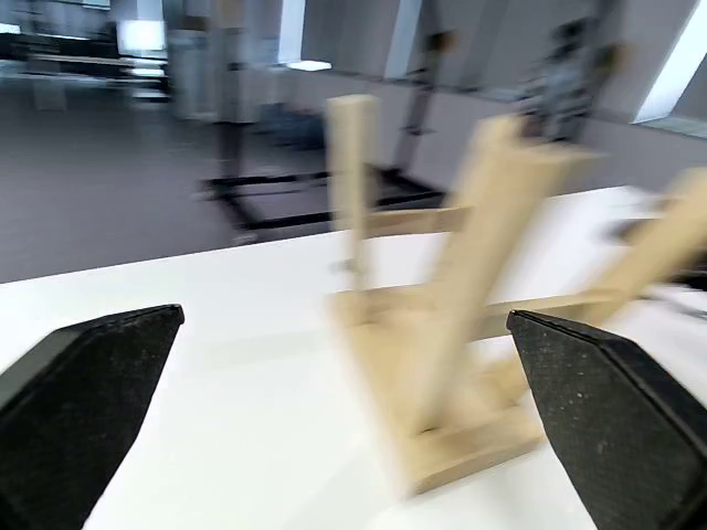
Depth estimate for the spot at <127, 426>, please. 0.078 m
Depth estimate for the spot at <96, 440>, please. 0.066 m
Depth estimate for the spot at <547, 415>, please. 0.083 m
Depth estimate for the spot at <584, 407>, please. 0.070 m
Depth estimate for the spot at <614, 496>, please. 0.062 m
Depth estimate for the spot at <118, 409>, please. 0.074 m
